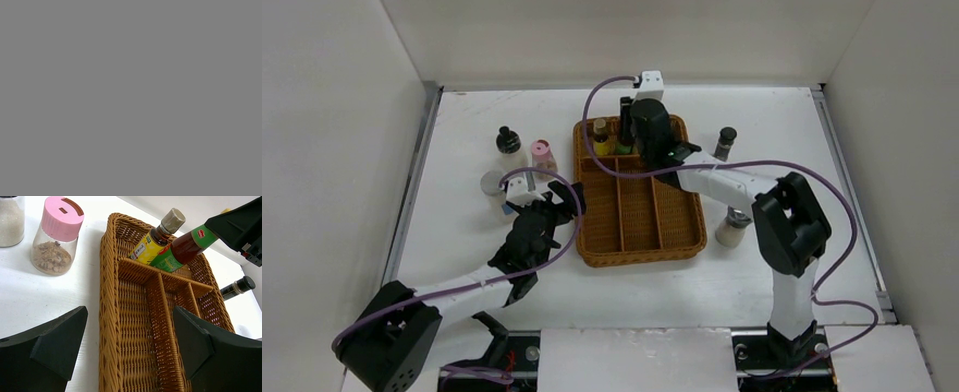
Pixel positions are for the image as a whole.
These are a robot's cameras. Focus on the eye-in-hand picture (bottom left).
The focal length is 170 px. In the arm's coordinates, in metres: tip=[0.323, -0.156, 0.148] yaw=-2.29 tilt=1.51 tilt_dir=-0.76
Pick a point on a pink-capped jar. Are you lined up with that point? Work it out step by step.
Pink-capped jar: pixel (57, 236)
Where the gripper would land if lowered straight down: (81, 347)
Error right in the picture ≈ -0.077 m
Error up in the picture ≈ 0.104 m
Picture right, in the arm's axes = (cos(yaw), sin(yaw)) = (cos(-2.29), sin(-2.29)) = (-0.659, -0.752)
Picture up, in the arm's axes = (-sin(yaw), cos(yaw)) = (0.752, -0.659)
Move = error right × picture right + error up × picture up = -0.077 × (-0.659, -0.752) + 0.104 × (0.752, -0.659) = (0.129, -0.011) m
Goal = tip + move = (0.323, -0.156) + (0.129, -0.011) = (0.452, -0.167) m
Distance to move = √(0.129² + (-0.011)²) = 0.129 m
Lined up (within 0.02 m)? 0.129 ≥ 0.02, so no
